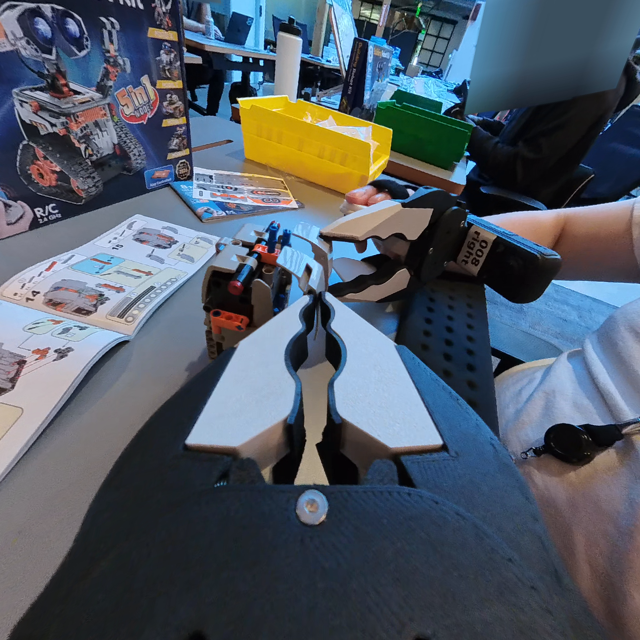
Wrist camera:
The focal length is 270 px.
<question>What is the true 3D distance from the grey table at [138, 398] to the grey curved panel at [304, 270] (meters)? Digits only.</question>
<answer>0.159</answer>
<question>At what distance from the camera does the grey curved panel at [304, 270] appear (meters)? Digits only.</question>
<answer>0.146</answer>
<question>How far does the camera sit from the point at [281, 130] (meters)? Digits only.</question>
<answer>0.528</answer>
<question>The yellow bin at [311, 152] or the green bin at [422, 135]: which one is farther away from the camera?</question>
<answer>green bin</answer>
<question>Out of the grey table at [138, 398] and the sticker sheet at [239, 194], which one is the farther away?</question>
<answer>sticker sheet</answer>
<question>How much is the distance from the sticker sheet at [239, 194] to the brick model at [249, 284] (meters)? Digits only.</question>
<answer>0.375</answer>
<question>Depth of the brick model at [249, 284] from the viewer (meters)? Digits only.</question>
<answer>0.154</answer>
